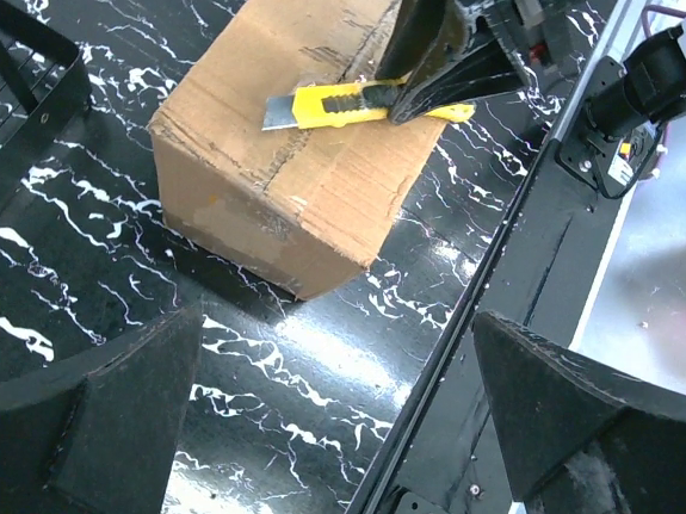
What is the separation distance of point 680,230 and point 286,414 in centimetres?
55.9

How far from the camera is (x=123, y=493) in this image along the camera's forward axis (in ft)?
0.309

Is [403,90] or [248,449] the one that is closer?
[403,90]

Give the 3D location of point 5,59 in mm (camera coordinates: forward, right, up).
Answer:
(292, -212, 124)

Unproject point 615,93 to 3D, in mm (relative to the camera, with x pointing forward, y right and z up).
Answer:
(545, 322, 194)

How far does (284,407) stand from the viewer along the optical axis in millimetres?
409

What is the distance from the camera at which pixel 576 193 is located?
561 mm

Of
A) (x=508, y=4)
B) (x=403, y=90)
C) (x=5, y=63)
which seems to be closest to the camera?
(x=508, y=4)

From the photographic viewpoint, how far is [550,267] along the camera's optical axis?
1.724 feet

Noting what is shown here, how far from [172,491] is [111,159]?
0.288 m

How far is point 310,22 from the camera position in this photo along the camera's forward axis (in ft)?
0.971

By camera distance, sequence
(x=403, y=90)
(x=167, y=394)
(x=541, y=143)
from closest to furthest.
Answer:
(x=167, y=394) < (x=403, y=90) < (x=541, y=143)

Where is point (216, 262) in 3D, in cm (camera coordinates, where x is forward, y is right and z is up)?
(42.2, -11.4, -0.6)

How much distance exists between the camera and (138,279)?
0.399 meters

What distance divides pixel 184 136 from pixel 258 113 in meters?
0.044

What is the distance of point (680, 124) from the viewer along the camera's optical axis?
2.145 ft

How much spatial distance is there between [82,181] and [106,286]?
0.096 meters

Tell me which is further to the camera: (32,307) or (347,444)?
(347,444)

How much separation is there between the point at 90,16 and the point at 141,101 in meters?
0.098

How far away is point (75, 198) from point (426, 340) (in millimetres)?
347

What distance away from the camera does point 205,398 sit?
1.284 ft

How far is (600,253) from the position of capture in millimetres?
550

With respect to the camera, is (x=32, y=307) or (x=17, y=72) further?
(x=32, y=307)
